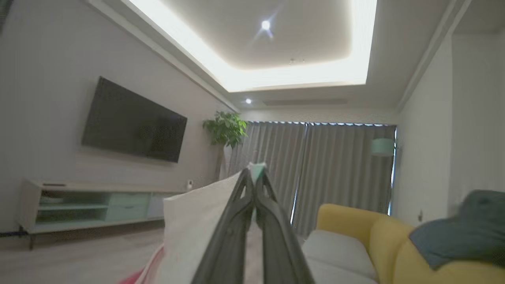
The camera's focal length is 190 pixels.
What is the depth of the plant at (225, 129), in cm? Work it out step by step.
Real size ≈ 77.2 cm
Edge pixels: (203, 126), (245, 132)
Size in the image = √((245 − 203)² + (132 − 126)²) = 42 px
Depth = focal length × real size ÷ size in the image = 190 × 77.2 ÷ 42 = 349.2 cm
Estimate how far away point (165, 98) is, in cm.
270.1
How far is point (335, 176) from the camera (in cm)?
339.0
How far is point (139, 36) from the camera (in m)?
2.267
